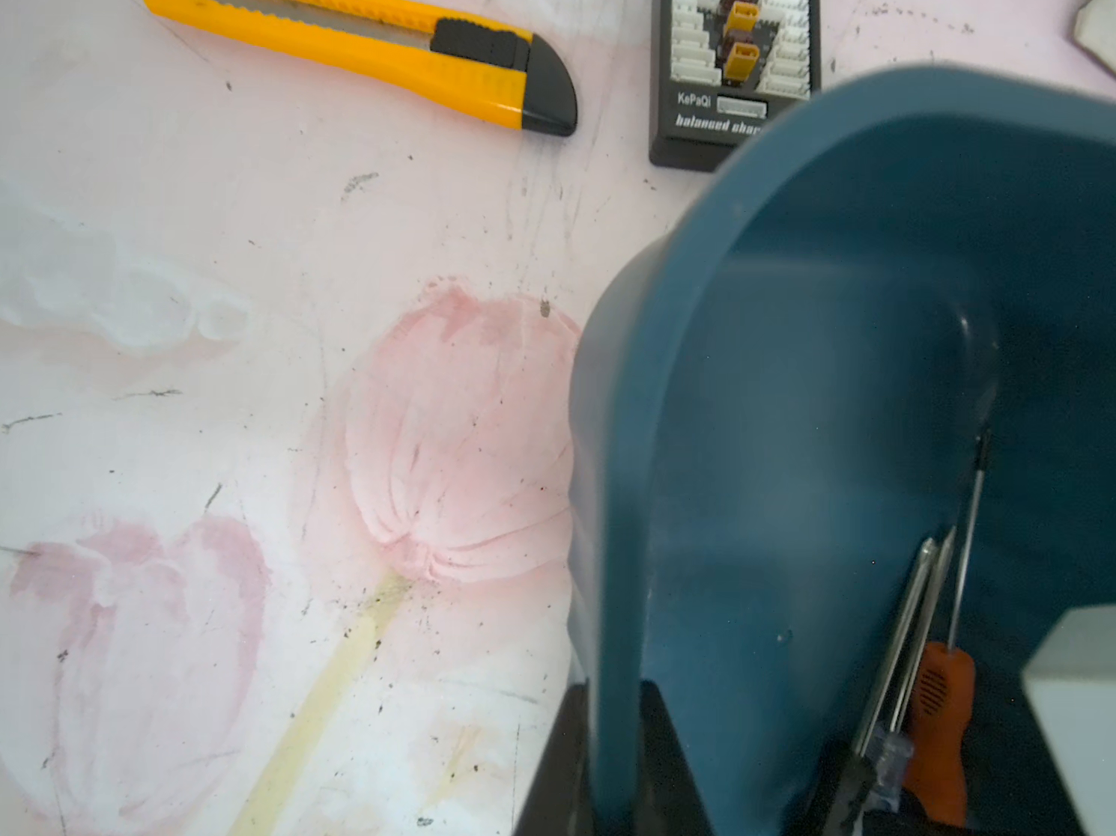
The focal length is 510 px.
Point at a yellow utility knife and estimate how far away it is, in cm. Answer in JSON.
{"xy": [472, 63], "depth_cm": 18.8}
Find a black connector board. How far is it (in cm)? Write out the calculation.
Pixel: (732, 41)
Edge pixels: (651, 80), (819, 80)
Apparent size = 819 - 651 = 168 px
Real size ≈ 7.0 cm
Distance from the camera = focal length × real size / apparent size = 510 × 7.0 / 168 = 21.2 cm
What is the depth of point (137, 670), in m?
0.169
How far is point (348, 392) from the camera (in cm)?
18.6
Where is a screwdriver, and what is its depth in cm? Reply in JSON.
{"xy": [942, 706], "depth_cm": 17.8}
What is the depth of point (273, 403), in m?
0.182
